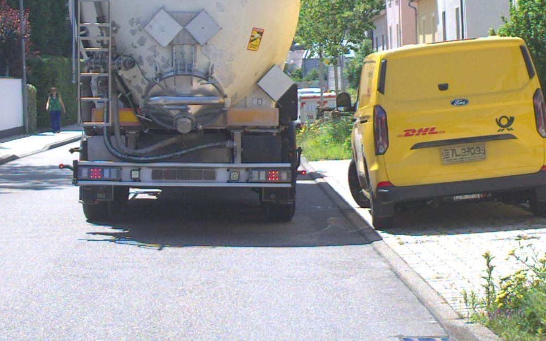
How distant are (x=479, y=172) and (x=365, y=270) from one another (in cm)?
334

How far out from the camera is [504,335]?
34.2ft

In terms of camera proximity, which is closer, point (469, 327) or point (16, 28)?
point (469, 327)

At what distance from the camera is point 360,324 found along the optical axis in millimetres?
11850

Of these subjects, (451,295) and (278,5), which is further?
(278,5)

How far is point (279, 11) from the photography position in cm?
1854

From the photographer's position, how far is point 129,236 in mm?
18886

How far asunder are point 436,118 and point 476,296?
5621mm

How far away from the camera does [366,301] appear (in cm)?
1314

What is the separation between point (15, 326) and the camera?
11.6 meters

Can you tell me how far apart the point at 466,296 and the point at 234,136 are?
21.0 ft

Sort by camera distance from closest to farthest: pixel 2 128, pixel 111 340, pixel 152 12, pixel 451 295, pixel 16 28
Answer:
pixel 111 340
pixel 451 295
pixel 152 12
pixel 2 128
pixel 16 28

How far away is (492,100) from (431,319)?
264 inches

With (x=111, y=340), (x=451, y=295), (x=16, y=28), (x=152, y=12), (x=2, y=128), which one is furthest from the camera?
(x=16, y=28)

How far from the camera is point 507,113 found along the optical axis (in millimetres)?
18446

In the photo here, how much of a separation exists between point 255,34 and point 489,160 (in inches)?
108

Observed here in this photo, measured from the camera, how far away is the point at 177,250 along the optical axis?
17.3m

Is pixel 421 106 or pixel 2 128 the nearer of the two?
pixel 421 106

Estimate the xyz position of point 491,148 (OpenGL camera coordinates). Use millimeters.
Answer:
(2249, 225, -18398)

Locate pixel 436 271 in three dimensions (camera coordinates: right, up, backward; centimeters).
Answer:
(137, -84, -1500)

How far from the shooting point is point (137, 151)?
18.5 m

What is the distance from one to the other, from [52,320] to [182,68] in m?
6.76

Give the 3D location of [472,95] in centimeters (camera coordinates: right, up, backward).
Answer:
(206, 77, -1847)
